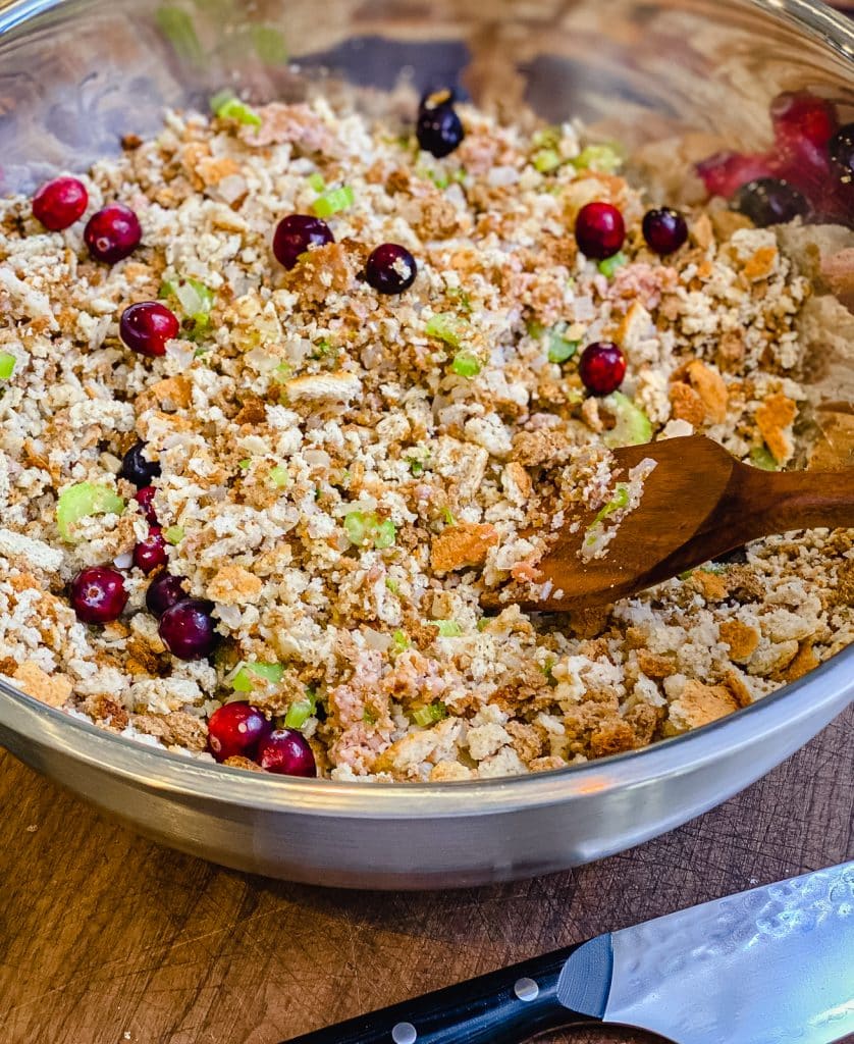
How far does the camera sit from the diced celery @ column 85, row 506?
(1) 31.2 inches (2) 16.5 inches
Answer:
2
